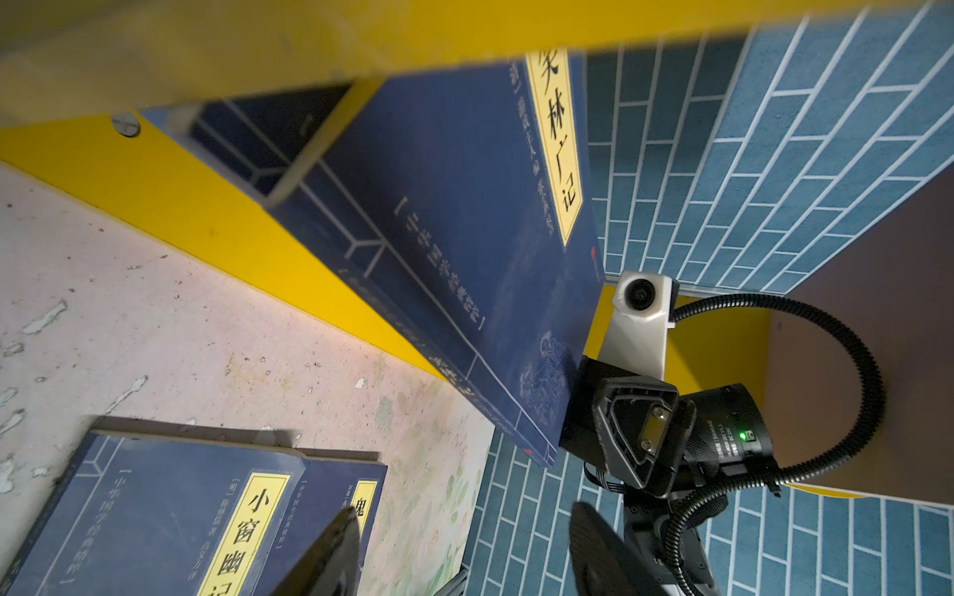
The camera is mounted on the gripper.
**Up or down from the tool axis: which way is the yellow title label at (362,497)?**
In the end effector's frame, the vertical direction toward the yellow title label at (362,497) is down.

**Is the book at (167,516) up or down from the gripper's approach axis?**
In the gripper's frame, the vertical direction toward the book at (167,516) is down.

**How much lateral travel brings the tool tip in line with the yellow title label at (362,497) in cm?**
10.1 centimetres to the left to line up with the yellow title label at (362,497).

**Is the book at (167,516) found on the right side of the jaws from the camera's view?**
no

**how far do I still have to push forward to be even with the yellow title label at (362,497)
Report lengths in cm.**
It's 17.6 centimetres.

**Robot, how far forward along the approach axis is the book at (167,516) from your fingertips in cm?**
Approx. 6.2 centimetres.

